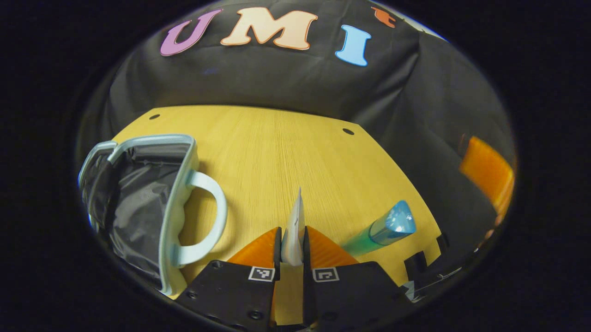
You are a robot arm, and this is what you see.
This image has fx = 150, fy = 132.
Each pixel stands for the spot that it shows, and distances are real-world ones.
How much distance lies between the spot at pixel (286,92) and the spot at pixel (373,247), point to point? 0.62m
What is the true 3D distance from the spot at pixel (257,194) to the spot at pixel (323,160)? 0.20m
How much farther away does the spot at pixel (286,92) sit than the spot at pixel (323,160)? 0.16m
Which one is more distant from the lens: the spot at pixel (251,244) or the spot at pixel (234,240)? the spot at pixel (234,240)
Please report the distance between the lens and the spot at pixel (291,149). 0.38m
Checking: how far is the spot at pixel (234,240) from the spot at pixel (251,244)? 0.10m
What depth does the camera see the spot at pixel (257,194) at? 0.25m
